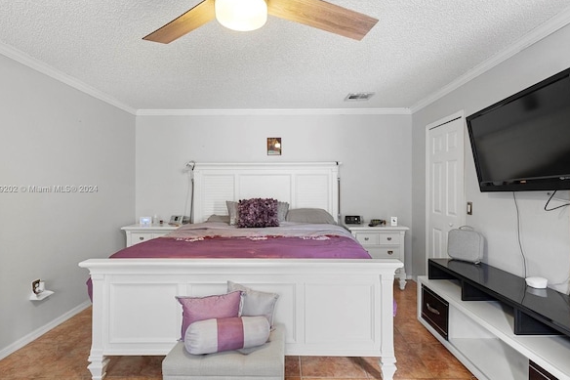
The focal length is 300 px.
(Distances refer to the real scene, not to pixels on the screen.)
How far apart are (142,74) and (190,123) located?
1.37 meters

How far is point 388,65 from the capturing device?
283cm

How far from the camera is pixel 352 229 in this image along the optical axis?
3.89 metres

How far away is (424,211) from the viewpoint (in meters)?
3.93

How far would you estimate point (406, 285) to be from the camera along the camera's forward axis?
4034 millimetres

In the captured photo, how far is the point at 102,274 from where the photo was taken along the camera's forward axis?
6.67 ft

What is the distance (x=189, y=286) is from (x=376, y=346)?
1.32 metres

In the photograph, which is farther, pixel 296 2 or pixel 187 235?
pixel 187 235

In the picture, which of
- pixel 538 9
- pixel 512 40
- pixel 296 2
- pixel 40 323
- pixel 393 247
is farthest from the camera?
pixel 393 247

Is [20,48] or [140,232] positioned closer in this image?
[20,48]

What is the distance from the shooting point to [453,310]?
2.45 metres

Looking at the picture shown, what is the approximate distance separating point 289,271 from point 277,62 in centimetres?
185

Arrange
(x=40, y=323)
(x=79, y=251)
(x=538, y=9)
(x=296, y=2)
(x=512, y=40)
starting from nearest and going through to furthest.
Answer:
(x=296, y=2) < (x=538, y=9) < (x=512, y=40) < (x=40, y=323) < (x=79, y=251)

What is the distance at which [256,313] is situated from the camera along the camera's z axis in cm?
182

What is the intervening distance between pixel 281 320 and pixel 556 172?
6.42 feet

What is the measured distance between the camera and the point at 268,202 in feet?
12.4

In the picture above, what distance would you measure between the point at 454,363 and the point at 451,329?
10.3 inches

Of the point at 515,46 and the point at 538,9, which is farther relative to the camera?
the point at 515,46

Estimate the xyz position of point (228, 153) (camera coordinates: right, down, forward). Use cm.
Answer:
(-82, -53, 439)

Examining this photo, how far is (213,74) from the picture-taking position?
3035mm

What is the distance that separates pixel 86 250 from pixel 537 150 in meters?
4.25

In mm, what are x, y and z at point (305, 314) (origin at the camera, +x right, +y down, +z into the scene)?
(135, 840, 2039)

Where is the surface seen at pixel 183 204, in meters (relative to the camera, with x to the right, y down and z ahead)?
(-1.48, 0.21, 4.39)
